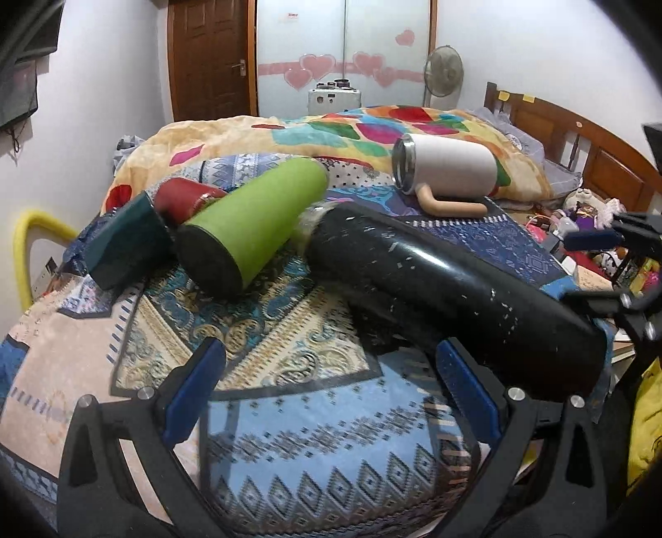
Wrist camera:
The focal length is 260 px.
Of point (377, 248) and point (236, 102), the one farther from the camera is point (236, 102).
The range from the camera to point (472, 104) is 1379 mm.
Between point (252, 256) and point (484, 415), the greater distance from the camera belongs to point (252, 256).
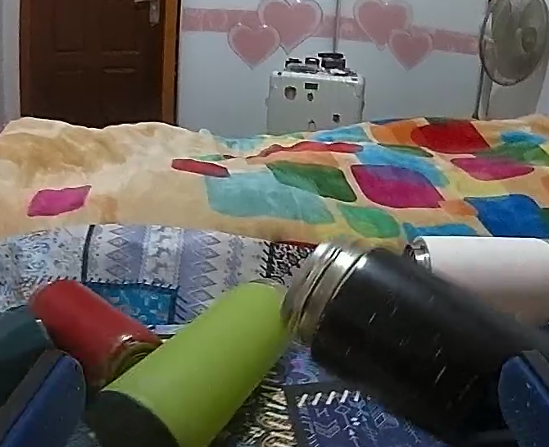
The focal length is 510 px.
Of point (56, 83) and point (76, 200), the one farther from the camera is point (56, 83).
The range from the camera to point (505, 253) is 393 mm.
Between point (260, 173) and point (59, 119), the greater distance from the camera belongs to point (59, 119).
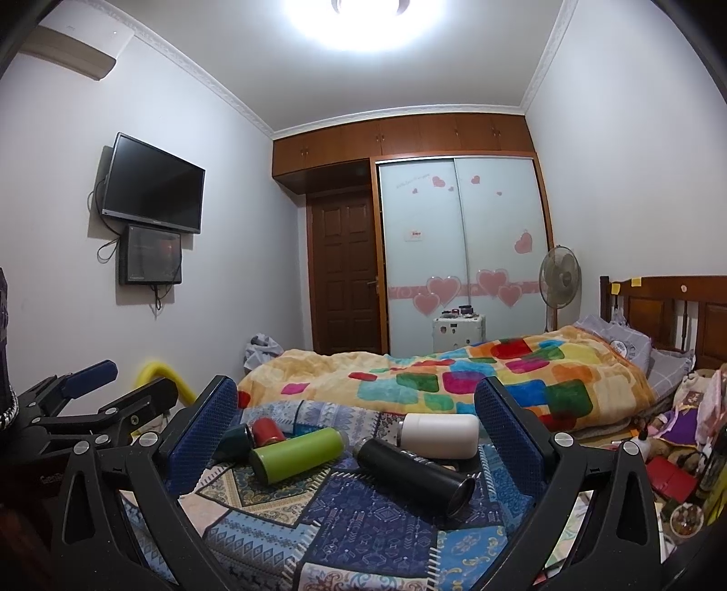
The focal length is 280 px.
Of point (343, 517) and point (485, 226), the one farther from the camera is point (485, 226).
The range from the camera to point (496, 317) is 2133 mm.
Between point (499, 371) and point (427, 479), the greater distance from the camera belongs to point (499, 371).
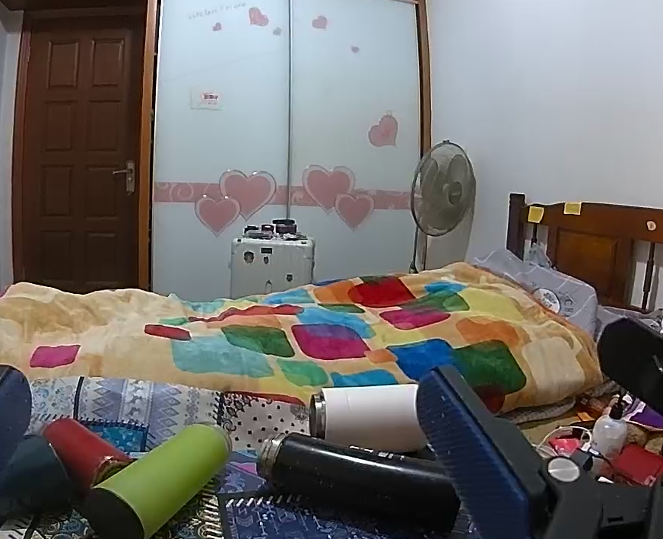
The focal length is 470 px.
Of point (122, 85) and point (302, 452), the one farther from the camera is point (122, 85).
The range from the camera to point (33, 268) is 2550 mm.
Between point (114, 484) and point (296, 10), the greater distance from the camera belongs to point (296, 10).
